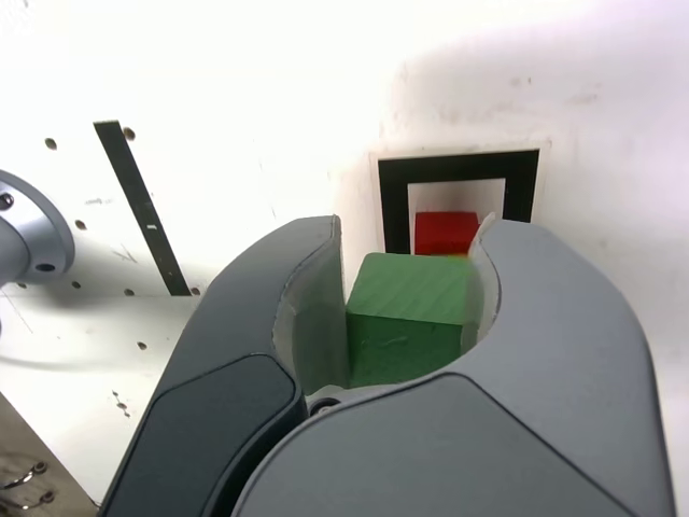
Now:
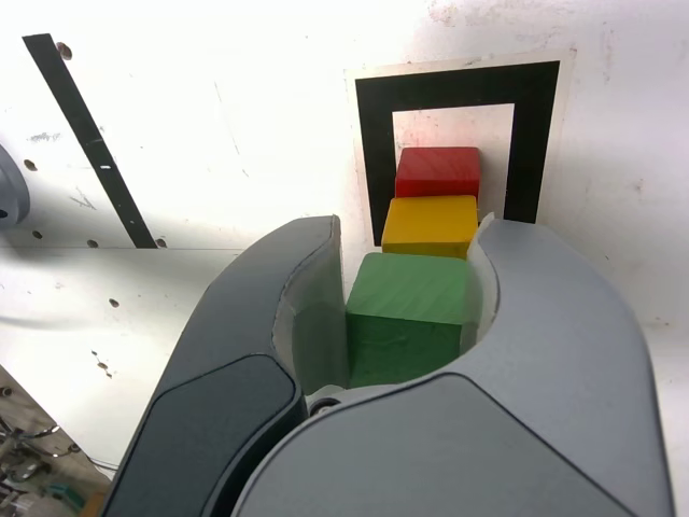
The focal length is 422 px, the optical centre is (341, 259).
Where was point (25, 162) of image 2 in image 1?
[76, 222]
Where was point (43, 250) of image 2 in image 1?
[80, 299]
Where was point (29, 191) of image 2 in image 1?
[75, 246]
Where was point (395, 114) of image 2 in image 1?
[410, 186]
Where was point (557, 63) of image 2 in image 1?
[537, 150]
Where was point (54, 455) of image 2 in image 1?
[24, 507]
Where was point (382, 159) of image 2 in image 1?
[398, 224]
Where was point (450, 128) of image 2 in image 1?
[454, 197]
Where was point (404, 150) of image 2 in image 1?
[417, 214]
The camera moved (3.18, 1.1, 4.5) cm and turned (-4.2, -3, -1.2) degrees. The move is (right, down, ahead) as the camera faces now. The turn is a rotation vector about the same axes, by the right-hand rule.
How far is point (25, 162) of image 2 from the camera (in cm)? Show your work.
Match in image 1: (76, 222)
Lens distortion: small
Corrected for the turn = (76, 222) rotated by (4.2, 3, 1.2) degrees = (105, 187)
Parallax in x = 105 - 25 = 80 px
Pixels from centre = 105 - 341 = -236 px
Depth = (focal length * move right - pixels from centre * move ahead) / parallax = (422 * 3.18 - (-236) * 4.5) / 80 = (1341.96 - (-1062)) / 80 = 2403.96 / 80 = 30.0 cm
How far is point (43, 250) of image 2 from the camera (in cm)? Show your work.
Match in image 1: (80, 299)
Lens distortion: small
Corrected for the turn = (80, 299) rotated by (4.2, 3, 1.2) degrees = (110, 262)
Parallax in x = 110 - 43 = 67 px
Pixels from centre = 110 - 341 = -231 px
Depth = (focal length * move right - pixels from centre * move ahead) / parallax = (422 * 3.18 - (-231) * 4.5) / 67 = (1341.96 - (-1039.5)) / 67 = 2381.46 / 67 = 35.5 cm
